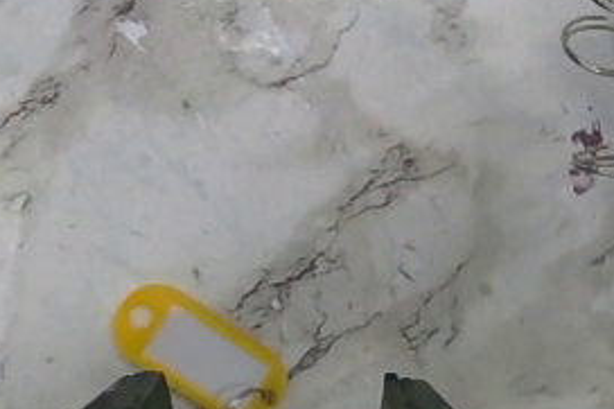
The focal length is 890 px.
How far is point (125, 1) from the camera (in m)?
0.225
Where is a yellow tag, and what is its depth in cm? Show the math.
Pixel: (174, 335)
Endpoints: (123, 304), (277, 404)
Apparent size = √((277 - 123)² + (404 - 304)²) = 184 px
Real size ≈ 4.7 cm
Distance = focal length × real size / apparent size = 890 × 4.7 / 184 = 22.7 cm
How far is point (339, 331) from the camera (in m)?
0.240
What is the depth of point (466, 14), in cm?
24.7
